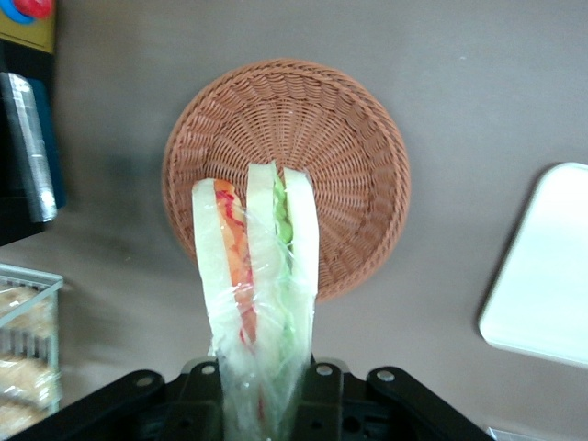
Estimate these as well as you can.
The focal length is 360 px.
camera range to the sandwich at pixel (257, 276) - 0.132 meters.
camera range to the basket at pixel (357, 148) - 0.441 meters.
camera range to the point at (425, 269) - 0.491 meters.
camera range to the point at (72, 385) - 0.600 meters.
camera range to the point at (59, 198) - 0.457 meters.
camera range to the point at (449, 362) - 0.532 meters.
